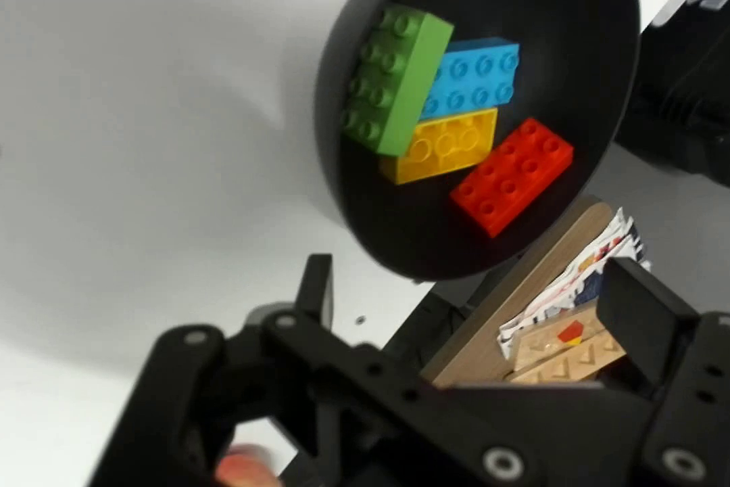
**What is the maximum extent of the red block seen at column 512, row 178?**
about 6.4 centimetres

**Check whether the width of the red block seen at column 512, row 178 is under 2 centimetres.**
no

**Which is nearer to the camera, would you say: the yellow block seen at column 450, row 144 or the green block seen at column 406, row 88?**
the green block

**How far would I have to move to get from the red block seen at column 512, row 178 to the blue block seen at column 477, row 78 in a straight line?**
about 5.9 centimetres

